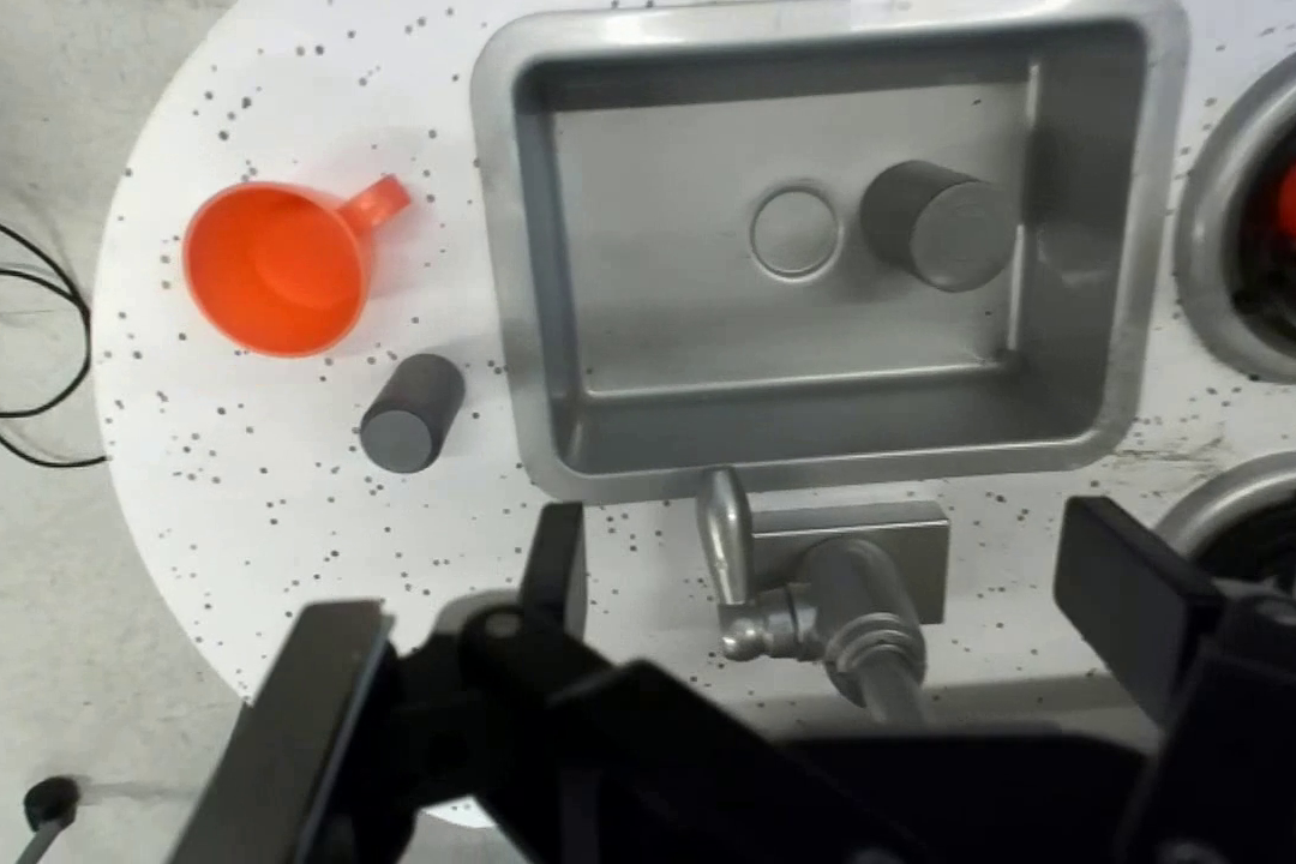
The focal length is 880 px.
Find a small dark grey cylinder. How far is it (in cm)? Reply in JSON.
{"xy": [411, 415], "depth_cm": 28.9}
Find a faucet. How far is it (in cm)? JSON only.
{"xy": [858, 588], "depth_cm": 32.4}
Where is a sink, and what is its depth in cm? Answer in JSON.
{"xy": [529, 360], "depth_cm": 33.9}
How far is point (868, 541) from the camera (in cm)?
35.5
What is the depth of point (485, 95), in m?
0.304
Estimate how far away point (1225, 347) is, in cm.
34.3
